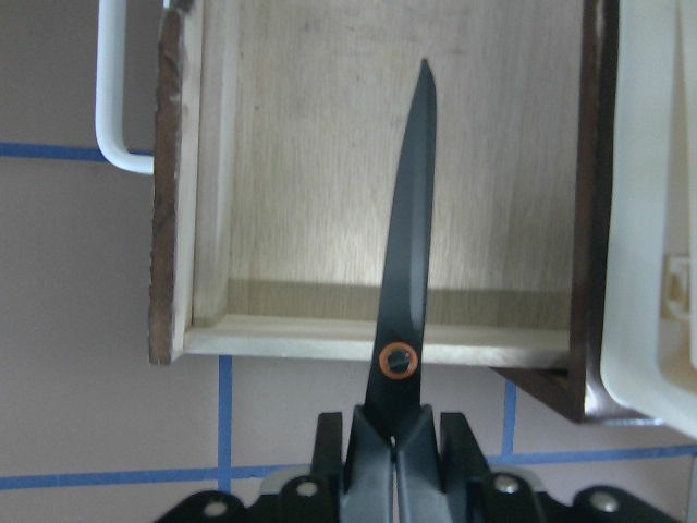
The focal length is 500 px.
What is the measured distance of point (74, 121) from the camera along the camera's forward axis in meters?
0.36

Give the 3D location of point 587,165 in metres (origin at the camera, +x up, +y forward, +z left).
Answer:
(0.039, 0.204, -0.095)

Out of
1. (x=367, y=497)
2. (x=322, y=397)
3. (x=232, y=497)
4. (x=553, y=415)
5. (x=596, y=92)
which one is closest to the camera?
(x=232, y=497)

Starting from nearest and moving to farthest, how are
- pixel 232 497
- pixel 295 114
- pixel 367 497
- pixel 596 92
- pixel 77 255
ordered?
pixel 232 497 → pixel 367 497 → pixel 596 92 → pixel 295 114 → pixel 77 255

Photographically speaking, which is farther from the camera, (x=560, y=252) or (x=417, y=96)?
(x=560, y=252)

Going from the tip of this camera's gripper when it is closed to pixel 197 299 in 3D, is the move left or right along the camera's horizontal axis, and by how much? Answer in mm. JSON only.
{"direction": "left", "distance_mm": 85}

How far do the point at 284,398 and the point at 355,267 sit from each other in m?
0.17

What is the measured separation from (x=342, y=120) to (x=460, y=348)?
0.13 metres

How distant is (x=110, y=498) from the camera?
38.4cm

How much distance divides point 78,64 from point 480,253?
0.31 m

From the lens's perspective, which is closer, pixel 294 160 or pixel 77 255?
pixel 294 160

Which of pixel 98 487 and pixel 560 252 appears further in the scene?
pixel 98 487

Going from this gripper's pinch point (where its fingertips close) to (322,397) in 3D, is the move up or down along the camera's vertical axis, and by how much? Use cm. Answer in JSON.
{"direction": "down", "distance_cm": 5.1}

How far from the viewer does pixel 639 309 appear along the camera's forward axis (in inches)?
7.40

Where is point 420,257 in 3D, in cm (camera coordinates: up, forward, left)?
(0.1, 14.0, -1.9)

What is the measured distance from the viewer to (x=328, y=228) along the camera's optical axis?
0.904ft

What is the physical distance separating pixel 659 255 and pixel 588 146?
5.2 cm

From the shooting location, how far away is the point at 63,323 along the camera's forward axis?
368 mm

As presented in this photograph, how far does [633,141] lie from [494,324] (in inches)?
5.12

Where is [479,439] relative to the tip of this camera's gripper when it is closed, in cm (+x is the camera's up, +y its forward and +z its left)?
(-9.5, 27.2, -9.7)

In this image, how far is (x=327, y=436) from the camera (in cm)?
14.1

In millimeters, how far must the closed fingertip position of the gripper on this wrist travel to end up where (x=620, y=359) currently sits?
101

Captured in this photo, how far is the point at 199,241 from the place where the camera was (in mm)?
235

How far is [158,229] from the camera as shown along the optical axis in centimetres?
20.3

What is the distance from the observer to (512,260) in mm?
286

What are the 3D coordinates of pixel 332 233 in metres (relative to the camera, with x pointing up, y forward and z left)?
(0.015, 0.276, 0.011)

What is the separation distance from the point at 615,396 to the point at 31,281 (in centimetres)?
37.6
